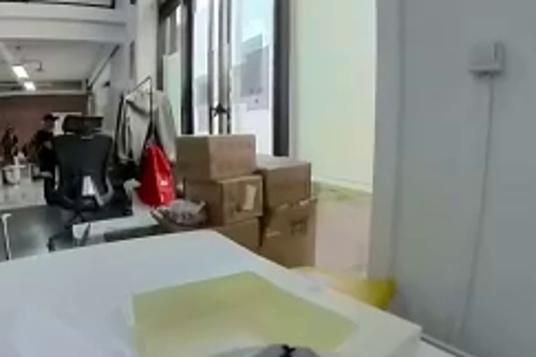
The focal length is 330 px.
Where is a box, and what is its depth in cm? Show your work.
Pixel: (204, 157)
Edge pixels: (177, 157), (254, 157)
Span in the image = 254 - 177 = 77 px
Real span ≈ 31.0 cm
Distance from the camera = focal length * real span / span in the image = 330 * 31.0 / 77 = 132.9 cm
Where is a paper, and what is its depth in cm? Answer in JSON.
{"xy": [228, 314], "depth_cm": 49.8}
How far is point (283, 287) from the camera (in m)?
0.470
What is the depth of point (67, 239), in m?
2.844
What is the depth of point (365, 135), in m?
1.553
